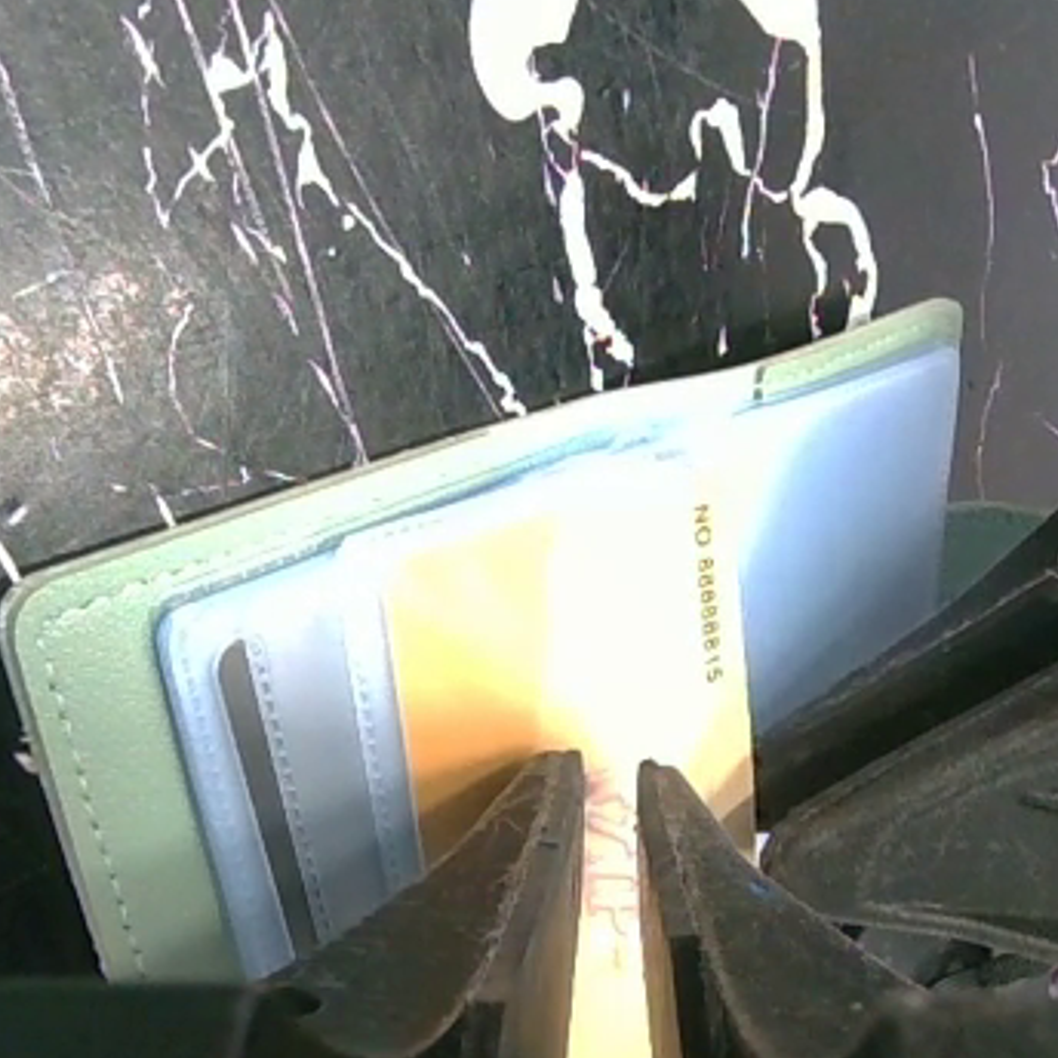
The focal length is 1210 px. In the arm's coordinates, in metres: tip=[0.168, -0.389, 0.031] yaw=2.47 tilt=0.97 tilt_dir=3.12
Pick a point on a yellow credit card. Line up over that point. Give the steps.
Yellow credit card: at (573, 619)
Where the gripper would land: (581, 782)
Error right in the picture ≈ 0.000 m
Error up in the picture ≈ 0.021 m
Picture right, in the arm's axes = (cos(yaw), sin(yaw)) = (cos(2.47), sin(2.47)) = (-0.783, 0.622)
Picture up, in the arm's axes = (-sin(yaw), cos(yaw)) = (-0.622, -0.783)
Move = error right · picture right + error up · picture up = 0.000 · (-0.783, 0.622) + 0.021 · (-0.622, -0.783) = (-0.013, -0.016) m
Target = tip + move = (0.168, -0.389) + (-0.013, -0.016) = (0.155, -0.405) m
Distance to move = √((-0.013)² + (-0.016)²) = 0.021 m
Lined up to begin with (within 0.02 m)? 0.021 ≥ 0.02, so no
